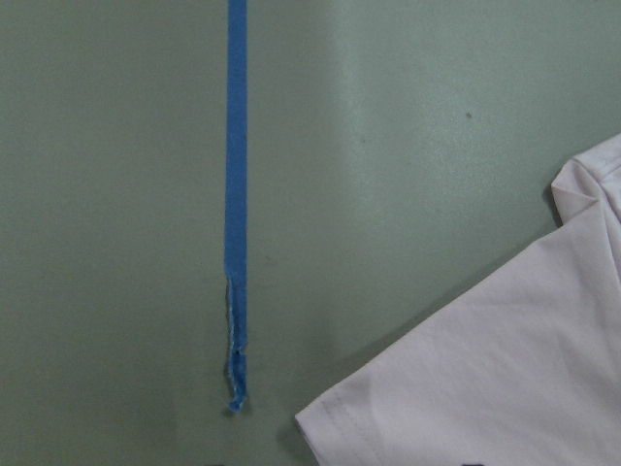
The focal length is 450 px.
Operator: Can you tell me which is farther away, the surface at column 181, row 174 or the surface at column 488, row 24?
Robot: the surface at column 488, row 24
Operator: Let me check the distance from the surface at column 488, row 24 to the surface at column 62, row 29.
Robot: 23.0 centimeters
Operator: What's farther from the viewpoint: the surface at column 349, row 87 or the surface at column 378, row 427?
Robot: the surface at column 349, row 87
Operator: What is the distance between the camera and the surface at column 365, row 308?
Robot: 20.4 centimeters
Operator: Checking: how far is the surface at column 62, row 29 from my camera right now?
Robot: 22.6 centimeters
